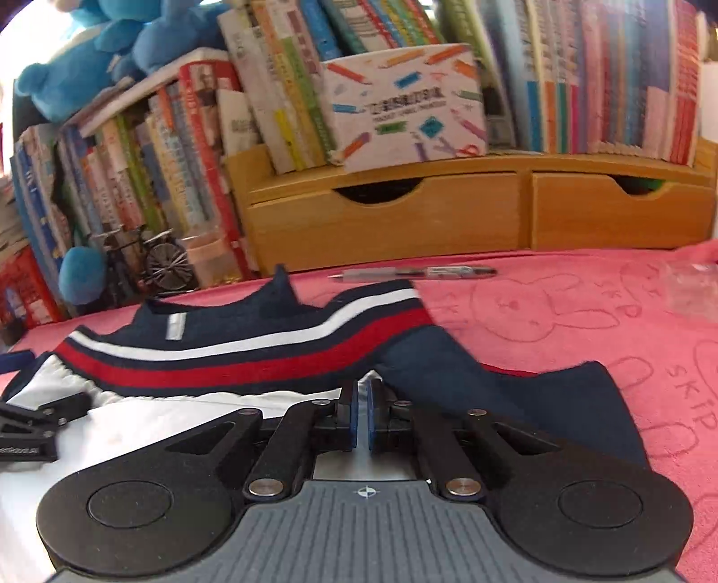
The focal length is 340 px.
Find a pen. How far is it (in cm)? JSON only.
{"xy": [452, 272], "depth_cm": 26.1}
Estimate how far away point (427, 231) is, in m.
0.271
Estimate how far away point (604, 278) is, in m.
0.221
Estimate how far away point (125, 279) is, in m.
0.351
